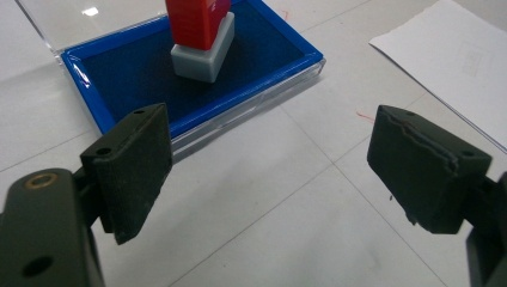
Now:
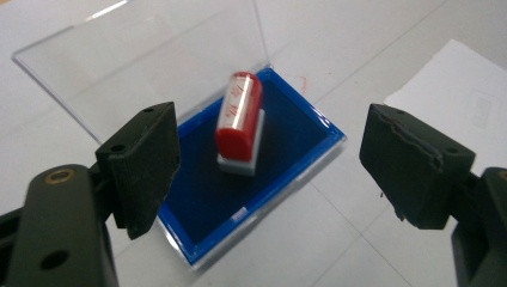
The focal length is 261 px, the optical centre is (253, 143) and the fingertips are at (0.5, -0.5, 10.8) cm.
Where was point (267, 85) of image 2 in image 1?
[241, 4]
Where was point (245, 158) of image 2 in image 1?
[203, 47]
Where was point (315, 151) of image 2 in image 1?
[287, 67]
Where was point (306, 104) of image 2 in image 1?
[283, 24]
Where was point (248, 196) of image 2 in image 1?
[203, 102]
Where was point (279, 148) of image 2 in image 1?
[247, 61]
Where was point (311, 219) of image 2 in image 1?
[277, 142]
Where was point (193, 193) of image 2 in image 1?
[138, 92]
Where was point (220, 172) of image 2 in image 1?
[174, 76]
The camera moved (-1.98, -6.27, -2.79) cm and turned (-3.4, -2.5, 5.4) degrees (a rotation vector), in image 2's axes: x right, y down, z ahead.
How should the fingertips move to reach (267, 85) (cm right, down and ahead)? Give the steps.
Match in image 1: (241, 4)
Lens distortion: small
Without the rotation = (241, 4) rotated by (3.4, 2.5, -5.4) degrees = (238, -15)
Parallax in y = -15 - 85 = -100 px
Pixels from centre = -15 - 143 = -158 px
Depth = (focal length · move down - pixels from centre · move ahead) / parallax = (261 · (-6.27) - (-158) · (-2.79)) / (-100) = (-1636.47 - 440.82) / (-100) = -2077.29 / (-100) = 20.8 cm
Right of the camera = (x - centre x) · depth / focal length = (267 - 253) · 20.8 / 261 = 1.1 cm
Down from the camera = (y - centre y) · depth / focal length = (85 - 143) · 20.8 / 261 = -4.6 cm
Offset = (right, down, depth) - fingertips = (1.1, -4.6, 20.8) - (0.5, -0.5, 10.8) = (0.6, -4.1, 10.0) cm
Would closing now pinch that exact spot? no
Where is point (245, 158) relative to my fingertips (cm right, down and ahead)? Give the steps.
Match in image 1: (203, 47)
Lens distortion: small
Without the rotation = (203, 47) rotated by (3.4, 2.5, -5.4) degrees = (204, 35)
Parallax in y = 35 - 158 = -123 px
Pixels from centre = 35 - 143 = -108 px
Depth = (focal length · move down - pixels from centre · move ahead) / parallax = (261 · (-6.27) - (-108) · (-2.79)) / (-123) = (-1636.47 - 301.32) / (-123) = -1937.79 / (-123) = 15.8 cm
Right of the camera = (x - centre x) · depth / focal length = (245 - 253) · 15.8 / 261 = -0.5 cm
Down from the camera = (y - centre y) · depth / focal length = (158 - 143) · 15.8 / 261 = 0.9 cm
Offset = (right, down, depth) - fingertips = (-0.5, 0.9, 15.8) - (0.5, -0.5, 10.8) = (-1.0, 1.4, 5.0) cm
Would closing now pinch that exact spot? no
